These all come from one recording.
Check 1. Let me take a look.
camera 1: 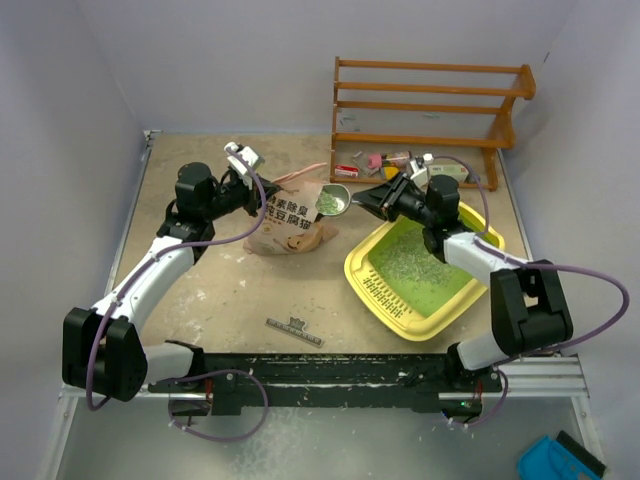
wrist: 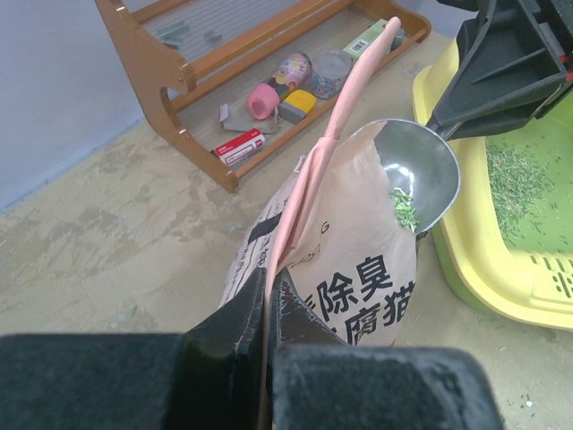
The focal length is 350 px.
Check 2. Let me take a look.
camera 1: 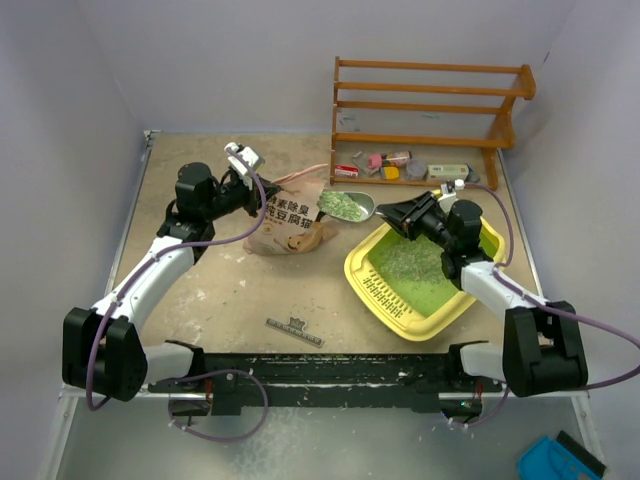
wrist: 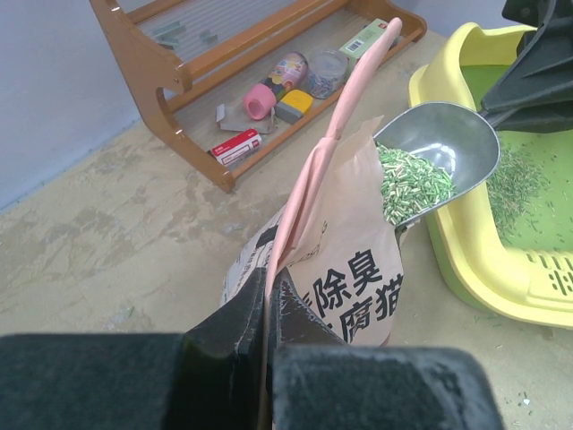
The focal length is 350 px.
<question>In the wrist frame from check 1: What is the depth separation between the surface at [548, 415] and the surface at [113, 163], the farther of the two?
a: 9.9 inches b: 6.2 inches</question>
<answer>b</answer>
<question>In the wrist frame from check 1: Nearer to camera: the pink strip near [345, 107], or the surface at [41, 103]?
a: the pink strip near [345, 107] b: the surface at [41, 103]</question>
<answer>a</answer>
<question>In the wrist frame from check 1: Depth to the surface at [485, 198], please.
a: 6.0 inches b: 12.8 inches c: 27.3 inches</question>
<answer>b</answer>
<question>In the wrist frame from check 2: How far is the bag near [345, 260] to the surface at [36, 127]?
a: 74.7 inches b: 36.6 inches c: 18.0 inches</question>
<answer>c</answer>
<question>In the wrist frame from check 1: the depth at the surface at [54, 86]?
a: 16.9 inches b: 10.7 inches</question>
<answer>a</answer>
